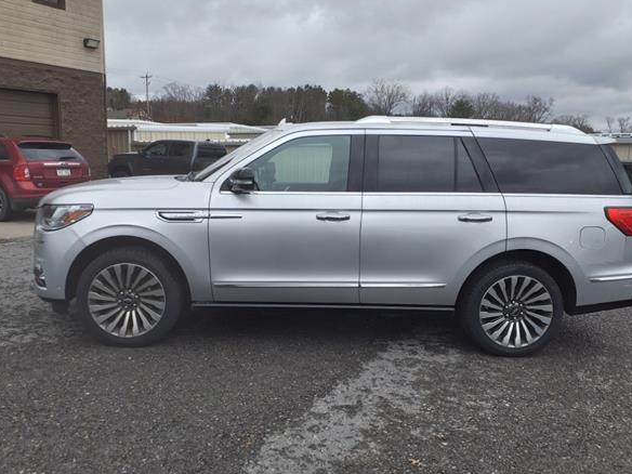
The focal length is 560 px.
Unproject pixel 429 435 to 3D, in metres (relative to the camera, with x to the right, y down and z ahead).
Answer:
(0.66, 1.16, 3.28)

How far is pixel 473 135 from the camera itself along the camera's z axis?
14.9 ft

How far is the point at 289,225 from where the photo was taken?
4.35 m

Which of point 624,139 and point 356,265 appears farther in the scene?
point 624,139

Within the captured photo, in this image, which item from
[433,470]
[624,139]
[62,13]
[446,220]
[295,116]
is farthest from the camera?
[295,116]

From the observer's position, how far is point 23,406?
11.7ft

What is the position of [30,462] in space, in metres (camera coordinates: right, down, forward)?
(-1.50, 1.18, 2.97)

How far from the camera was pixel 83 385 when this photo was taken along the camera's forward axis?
387 cm

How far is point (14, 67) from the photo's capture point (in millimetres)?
13890

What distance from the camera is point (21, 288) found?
641 centimetres

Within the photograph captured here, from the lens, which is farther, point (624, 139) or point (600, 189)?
point (624, 139)

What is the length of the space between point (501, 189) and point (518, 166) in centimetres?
26

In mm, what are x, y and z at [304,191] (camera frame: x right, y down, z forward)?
(-90, -365, 4441)

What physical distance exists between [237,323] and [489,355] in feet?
7.41

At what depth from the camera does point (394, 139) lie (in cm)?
454

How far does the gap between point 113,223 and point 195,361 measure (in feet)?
4.11

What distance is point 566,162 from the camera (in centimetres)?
449

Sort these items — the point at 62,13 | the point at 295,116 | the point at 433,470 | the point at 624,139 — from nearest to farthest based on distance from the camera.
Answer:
the point at 433,470, the point at 62,13, the point at 624,139, the point at 295,116

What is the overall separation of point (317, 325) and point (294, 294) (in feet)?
2.76

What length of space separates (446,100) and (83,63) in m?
46.1

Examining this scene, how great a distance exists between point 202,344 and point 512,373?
246 cm

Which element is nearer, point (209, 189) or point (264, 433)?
point (264, 433)

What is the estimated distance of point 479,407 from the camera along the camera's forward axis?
3.63 metres
